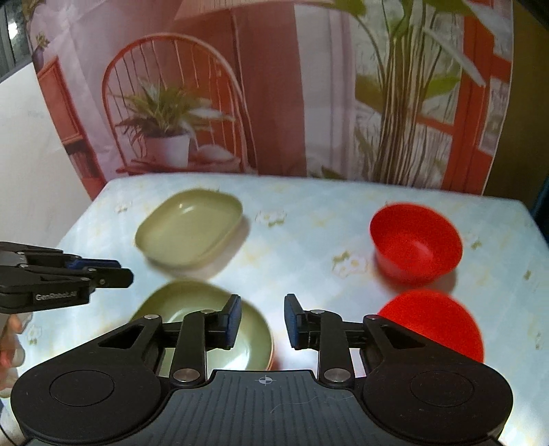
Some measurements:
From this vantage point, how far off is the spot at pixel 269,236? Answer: 0.355 m
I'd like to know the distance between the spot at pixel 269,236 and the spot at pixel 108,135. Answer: 0.595 m
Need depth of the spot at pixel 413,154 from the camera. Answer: 0.400 m
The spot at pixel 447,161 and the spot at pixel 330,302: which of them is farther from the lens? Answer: The spot at pixel 447,161
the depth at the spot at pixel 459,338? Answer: 0.176 m
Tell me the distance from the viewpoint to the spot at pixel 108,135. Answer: 0.600 m
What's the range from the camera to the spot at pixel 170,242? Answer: 0.365 m
